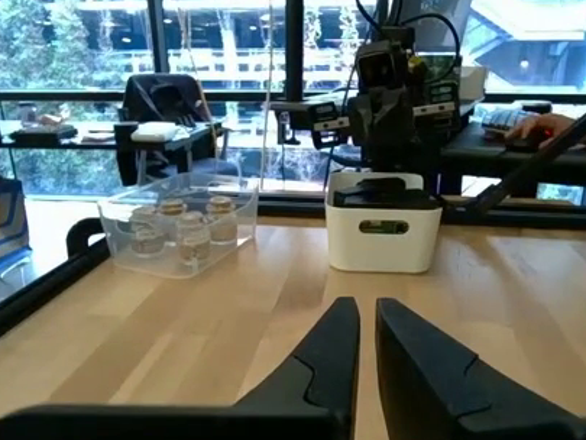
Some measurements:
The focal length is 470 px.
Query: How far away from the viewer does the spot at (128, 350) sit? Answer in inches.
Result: approx. 16.4 inches
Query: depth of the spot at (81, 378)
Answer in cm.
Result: approx. 38.2 centimetres
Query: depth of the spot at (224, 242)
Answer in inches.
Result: approx. 24.4 inches
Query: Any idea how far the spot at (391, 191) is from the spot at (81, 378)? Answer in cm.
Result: approx. 40.4 centimetres
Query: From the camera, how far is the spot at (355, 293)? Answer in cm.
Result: approx. 51.5 centimetres
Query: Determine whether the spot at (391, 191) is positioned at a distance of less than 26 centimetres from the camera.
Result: no
